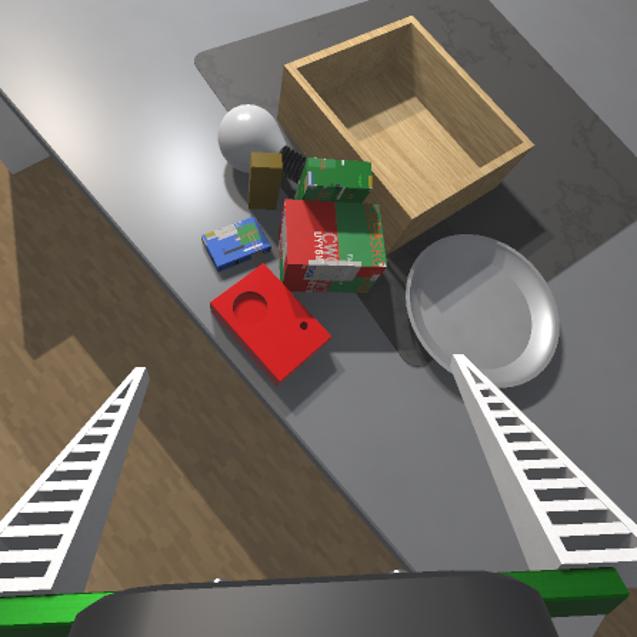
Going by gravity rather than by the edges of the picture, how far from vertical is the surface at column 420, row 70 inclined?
0°
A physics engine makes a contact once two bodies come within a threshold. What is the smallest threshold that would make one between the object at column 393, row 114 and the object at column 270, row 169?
6 centimetres
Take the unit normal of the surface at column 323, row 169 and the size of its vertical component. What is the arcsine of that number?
79°
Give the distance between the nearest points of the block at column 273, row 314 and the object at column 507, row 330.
8 centimetres
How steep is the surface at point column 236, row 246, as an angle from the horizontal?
0°
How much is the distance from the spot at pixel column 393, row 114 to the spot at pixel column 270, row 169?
20 centimetres
